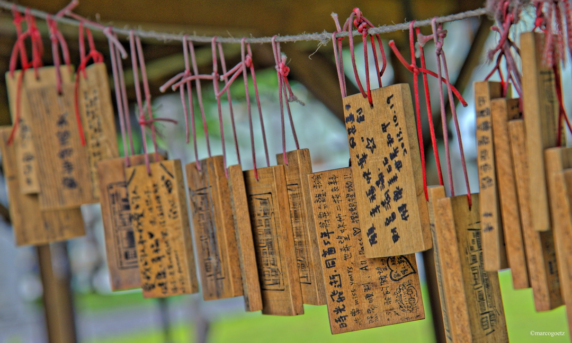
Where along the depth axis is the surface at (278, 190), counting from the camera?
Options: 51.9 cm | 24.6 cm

51.9 cm

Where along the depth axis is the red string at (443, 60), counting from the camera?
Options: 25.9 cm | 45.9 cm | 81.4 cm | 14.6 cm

45.9 cm

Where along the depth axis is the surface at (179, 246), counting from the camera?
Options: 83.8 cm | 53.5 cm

53.5 cm

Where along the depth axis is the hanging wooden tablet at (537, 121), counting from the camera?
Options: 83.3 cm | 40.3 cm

40.3 cm

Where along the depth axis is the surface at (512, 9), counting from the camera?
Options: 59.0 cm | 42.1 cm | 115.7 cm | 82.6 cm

42.1 cm

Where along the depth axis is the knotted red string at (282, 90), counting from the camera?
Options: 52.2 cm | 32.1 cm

52.2 cm

